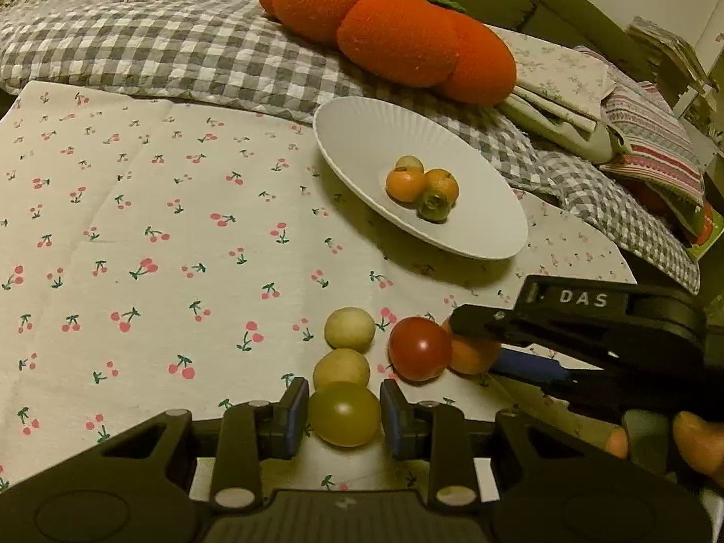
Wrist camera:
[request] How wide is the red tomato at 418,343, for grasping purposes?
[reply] Something like 3.6 cm.
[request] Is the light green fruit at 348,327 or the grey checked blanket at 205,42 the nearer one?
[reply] Looks like the light green fruit.
